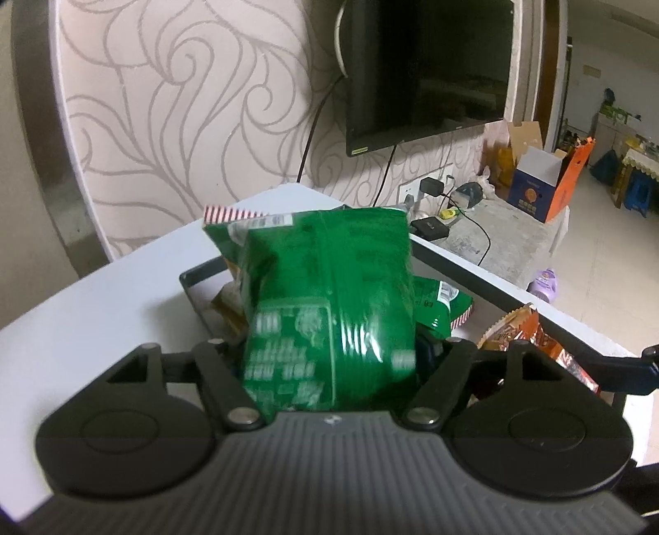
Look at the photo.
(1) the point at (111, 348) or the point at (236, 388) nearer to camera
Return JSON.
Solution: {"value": "point at (236, 388)"}
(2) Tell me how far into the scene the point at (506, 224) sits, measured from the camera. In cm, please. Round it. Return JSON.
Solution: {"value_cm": 105}
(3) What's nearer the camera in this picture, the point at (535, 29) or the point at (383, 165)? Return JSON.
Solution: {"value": "point at (383, 165)"}
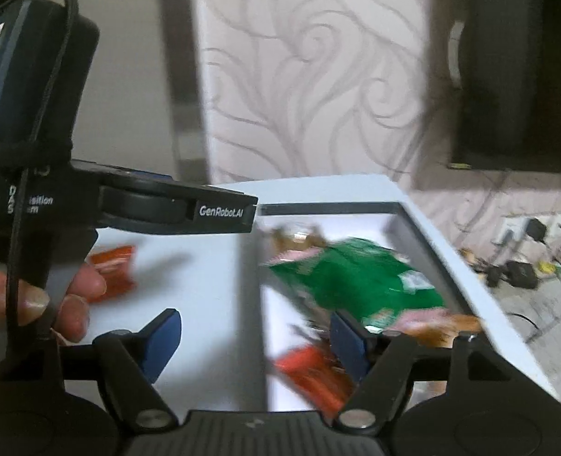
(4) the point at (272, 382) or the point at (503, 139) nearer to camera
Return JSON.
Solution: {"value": "point at (272, 382)"}
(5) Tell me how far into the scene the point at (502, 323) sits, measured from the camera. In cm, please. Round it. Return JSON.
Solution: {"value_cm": 28}
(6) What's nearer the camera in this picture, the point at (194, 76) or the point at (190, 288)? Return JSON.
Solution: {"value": "point at (190, 288)"}
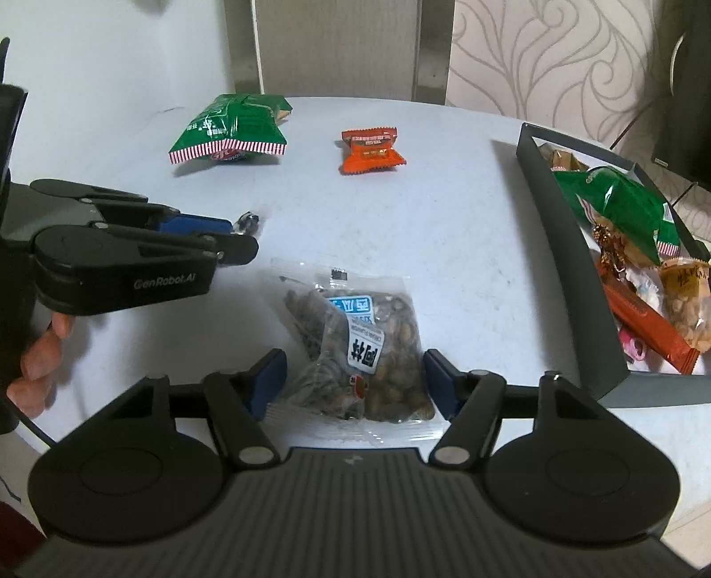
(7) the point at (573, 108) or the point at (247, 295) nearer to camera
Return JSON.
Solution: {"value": "point at (247, 295)"}
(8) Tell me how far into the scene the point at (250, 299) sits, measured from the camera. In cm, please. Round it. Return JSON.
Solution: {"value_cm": 20}
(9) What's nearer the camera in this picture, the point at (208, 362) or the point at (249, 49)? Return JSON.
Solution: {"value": "point at (208, 362)"}
